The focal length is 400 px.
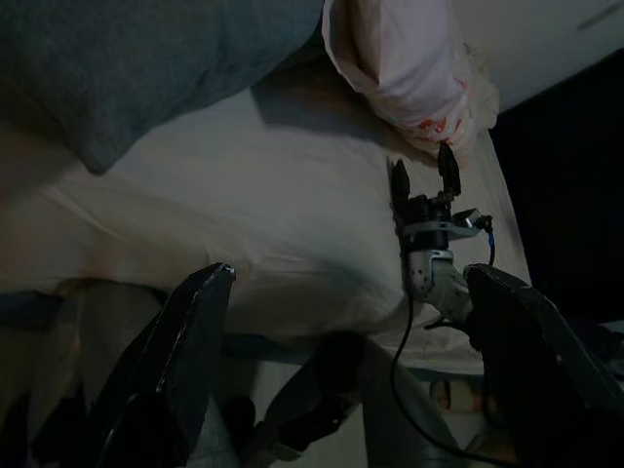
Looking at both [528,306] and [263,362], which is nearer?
[528,306]

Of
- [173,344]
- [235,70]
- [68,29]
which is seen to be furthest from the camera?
[235,70]

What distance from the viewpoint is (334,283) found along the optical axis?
429 millimetres

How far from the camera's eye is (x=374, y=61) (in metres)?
0.344

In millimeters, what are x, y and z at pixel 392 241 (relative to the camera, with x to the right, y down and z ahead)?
(95, 11, 491)

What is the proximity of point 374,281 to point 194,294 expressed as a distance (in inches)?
15.02

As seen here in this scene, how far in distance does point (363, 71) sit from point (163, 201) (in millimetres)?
205

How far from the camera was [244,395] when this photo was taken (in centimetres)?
82.1

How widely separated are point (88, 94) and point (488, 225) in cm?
50.9

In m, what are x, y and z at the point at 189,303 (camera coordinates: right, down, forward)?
(-0.026, 0.015, 0.083)

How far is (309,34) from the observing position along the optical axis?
1.150ft

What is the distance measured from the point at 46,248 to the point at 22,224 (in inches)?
1.31

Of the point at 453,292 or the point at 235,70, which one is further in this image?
the point at 453,292

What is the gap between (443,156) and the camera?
532mm

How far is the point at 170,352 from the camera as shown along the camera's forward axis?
71 millimetres

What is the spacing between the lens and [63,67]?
0.169 meters

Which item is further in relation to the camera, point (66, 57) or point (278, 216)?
point (278, 216)

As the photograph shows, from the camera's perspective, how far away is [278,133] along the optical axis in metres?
0.417

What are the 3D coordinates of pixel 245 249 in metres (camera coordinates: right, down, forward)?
(-0.064, 0.015, 0.365)

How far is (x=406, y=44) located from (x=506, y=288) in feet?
1.044

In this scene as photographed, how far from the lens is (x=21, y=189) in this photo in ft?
0.945

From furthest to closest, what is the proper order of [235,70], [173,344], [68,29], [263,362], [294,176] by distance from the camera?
[263,362] → [294,176] → [235,70] → [68,29] → [173,344]

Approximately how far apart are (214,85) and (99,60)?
0.115m
